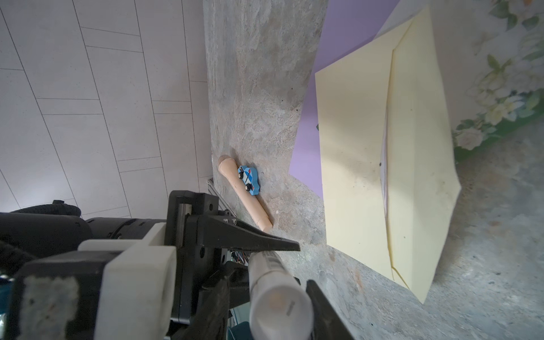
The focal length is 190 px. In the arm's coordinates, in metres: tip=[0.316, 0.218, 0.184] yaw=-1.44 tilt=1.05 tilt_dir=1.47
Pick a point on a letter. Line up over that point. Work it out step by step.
Letter: at (383, 171)
Going straight down, the gripper lands at: (409, 217)
Offset right in the image ≈ -0.028 m
Offset up in the image ≈ 0.035 m
Image right, in the arm's axes = (cos(yaw), sin(yaw)) = (cos(-1.44), sin(-1.44)) = (0.130, -0.991)
Image up, in the arm's axes = (-sin(yaw), cos(yaw)) = (0.991, 0.130)
Move = offset right · image right + offset up · image up = -0.028 · (0.130, -0.991) + 0.035 · (0.991, 0.130) = (0.031, 0.032) m
Target = tip + move = (0.316, 0.218) + (0.031, 0.032) = (0.347, 0.250) m
Distance to move = √(0.031² + 0.032²) = 0.045 m
Already lined up (within 0.02 m)? 0.045 ≥ 0.02, so no
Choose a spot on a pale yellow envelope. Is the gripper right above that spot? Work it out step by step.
Pale yellow envelope: at (367, 176)
Going straight down, the gripper lands at: (409, 217)
Offset right in the image ≈ -0.043 m
Offset up in the image ≈ 0.026 m
Image right, in the arm's axes = (cos(yaw), sin(yaw)) = (cos(-1.44), sin(-1.44)) = (0.130, -0.991)
Image up, in the arm's axes = (-sin(yaw), cos(yaw)) = (0.991, 0.130)
Move = offset right · image right + offset up · image up = -0.043 · (0.130, -0.991) + 0.026 · (0.991, 0.130) = (0.020, 0.046) m
Target = tip + move = (0.316, 0.218) + (0.020, 0.046) = (0.336, 0.264) m
Distance to move = √(0.020² + 0.046²) = 0.050 m
Lined up (within 0.02 m)? 0.050 ≥ 0.02, so no
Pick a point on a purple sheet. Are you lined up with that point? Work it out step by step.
Purple sheet: at (339, 44)
Going straight down, the gripper lands at: (409, 217)
Offset right in the image ≈ -0.095 m
Offset up in the image ≈ 0.156 m
Image right, in the arm's axes = (cos(yaw), sin(yaw)) = (cos(-1.44), sin(-1.44)) = (0.130, -0.991)
Image up, in the arm's axes = (-sin(yaw), cos(yaw)) = (0.991, 0.130)
Move = offset right · image right + offset up · image up = -0.095 · (0.130, -0.991) + 0.156 · (0.991, 0.130) = (0.142, 0.114) m
Target = tip + move = (0.316, 0.218) + (0.142, 0.114) = (0.458, 0.332) m
Distance to move = √(0.142² + 0.114²) = 0.182 m
Lined up (within 0.02 m)? 0.182 ≥ 0.02, so no
